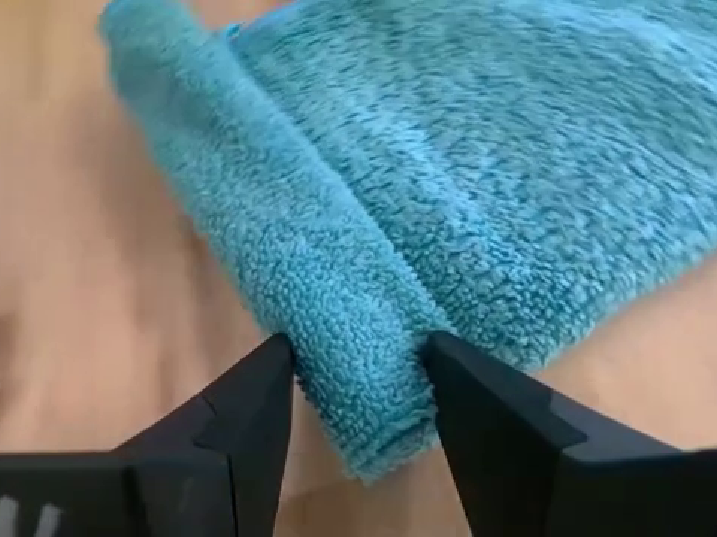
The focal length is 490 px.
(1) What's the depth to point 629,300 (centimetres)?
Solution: 11.8 cm.
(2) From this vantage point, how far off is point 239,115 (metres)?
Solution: 0.140 m.
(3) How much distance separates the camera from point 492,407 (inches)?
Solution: 3.0 in.
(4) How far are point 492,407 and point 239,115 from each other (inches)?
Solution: 4.2 in.
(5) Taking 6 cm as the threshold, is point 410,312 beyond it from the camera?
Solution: Yes.
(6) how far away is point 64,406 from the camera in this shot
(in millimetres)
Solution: 126 mm.
